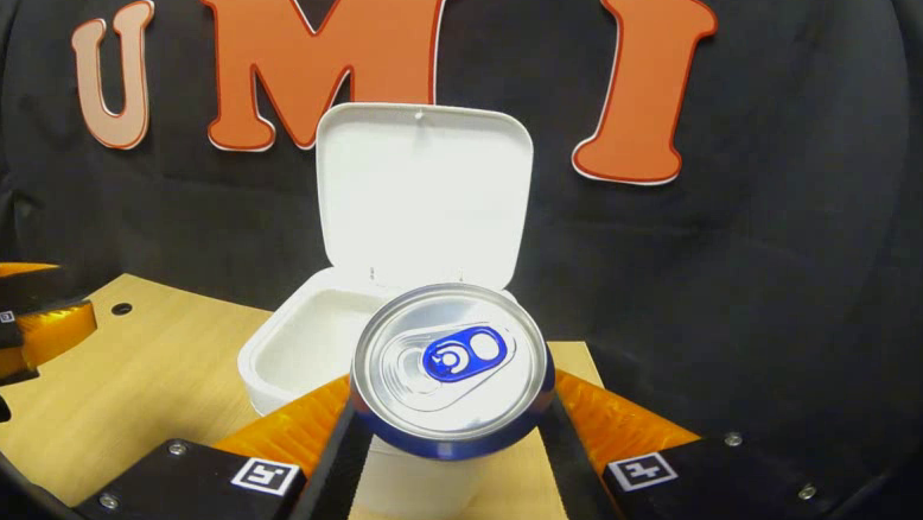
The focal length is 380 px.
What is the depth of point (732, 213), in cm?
48.1
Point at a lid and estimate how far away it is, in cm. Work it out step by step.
Location: (421, 163)
Edges: (318, 193), (527, 197)
Size in pixels = sqrt((527 - 318)^2 + (197 - 193)^2) = 209 px
Actual size: about 19.3 cm
Distance = focal length * actual size / size in pixels = 380 * 19.3 / 209 = 35.1 cm
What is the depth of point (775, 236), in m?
0.432
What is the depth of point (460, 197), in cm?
33.8
